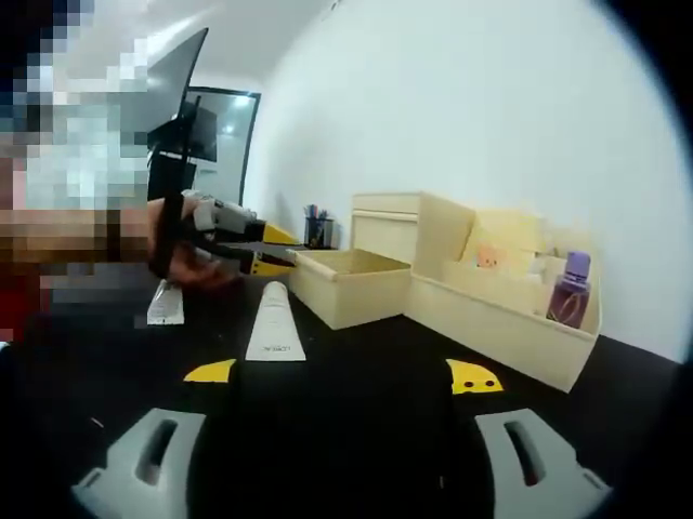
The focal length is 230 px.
Prompt: What's the camera's distance to the point at x=220, y=269?
Response: 0.220 metres

Prompt: What's the camera's distance to the point at x=389, y=401?
Response: 0.122 metres

Prompt: What's the camera's distance to the point at x=310, y=237?
Response: 0.723 metres

Prompt: What's the camera's distance to the point at x=238, y=161?
Response: 2.171 metres

